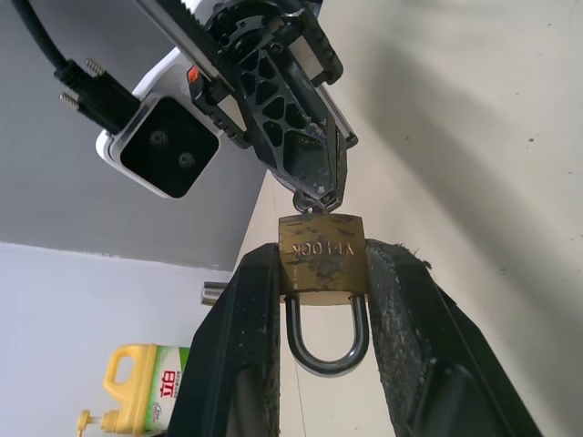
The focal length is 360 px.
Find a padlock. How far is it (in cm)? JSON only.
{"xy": [322, 246], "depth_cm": 9.4}
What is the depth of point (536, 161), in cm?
14.0
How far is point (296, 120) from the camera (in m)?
0.114
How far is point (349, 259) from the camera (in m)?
0.093
